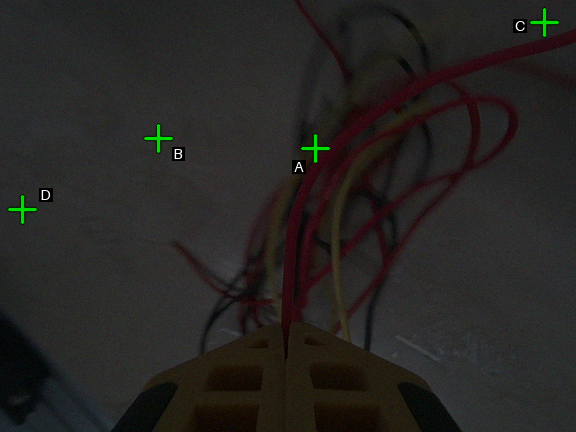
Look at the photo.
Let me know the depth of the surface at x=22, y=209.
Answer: about 332 mm
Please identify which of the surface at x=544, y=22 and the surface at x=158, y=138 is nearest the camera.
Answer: the surface at x=544, y=22
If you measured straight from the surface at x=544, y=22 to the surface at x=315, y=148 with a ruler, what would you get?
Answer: about 129 mm
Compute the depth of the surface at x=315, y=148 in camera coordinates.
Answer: about 218 mm
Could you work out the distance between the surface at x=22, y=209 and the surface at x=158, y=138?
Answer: about 175 mm
